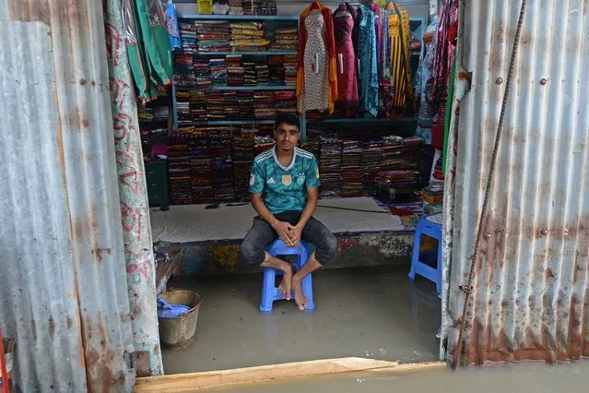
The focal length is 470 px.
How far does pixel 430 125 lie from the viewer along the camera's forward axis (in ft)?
16.7

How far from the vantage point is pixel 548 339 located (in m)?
2.54

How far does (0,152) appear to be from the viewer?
6.62 ft

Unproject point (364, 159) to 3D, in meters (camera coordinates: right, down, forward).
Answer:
(0.84, -0.45, 5.66)

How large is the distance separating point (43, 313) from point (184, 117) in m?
3.72

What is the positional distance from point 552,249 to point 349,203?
2869mm

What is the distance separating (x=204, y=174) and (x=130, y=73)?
3.46m

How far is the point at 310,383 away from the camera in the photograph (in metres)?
2.42

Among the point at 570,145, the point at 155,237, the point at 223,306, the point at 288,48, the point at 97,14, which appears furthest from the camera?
the point at 288,48

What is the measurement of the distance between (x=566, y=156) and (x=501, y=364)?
3.73 feet

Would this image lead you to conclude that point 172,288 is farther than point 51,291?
Yes

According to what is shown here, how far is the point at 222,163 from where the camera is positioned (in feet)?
18.5

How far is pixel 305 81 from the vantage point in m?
4.99

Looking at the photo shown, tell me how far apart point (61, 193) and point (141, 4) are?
3.08 feet

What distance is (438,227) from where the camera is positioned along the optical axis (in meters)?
3.49

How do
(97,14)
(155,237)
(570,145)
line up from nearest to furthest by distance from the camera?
1. (97,14)
2. (570,145)
3. (155,237)

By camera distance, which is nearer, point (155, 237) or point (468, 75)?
point (468, 75)

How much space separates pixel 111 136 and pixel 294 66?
3.79m

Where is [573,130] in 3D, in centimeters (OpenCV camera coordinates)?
(139, -33, 235)

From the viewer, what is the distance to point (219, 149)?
5.63 metres

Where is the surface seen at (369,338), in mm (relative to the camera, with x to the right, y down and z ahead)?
(450, 853, 2854)

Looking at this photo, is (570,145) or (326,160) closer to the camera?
(570,145)

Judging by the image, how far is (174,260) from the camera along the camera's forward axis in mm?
3439
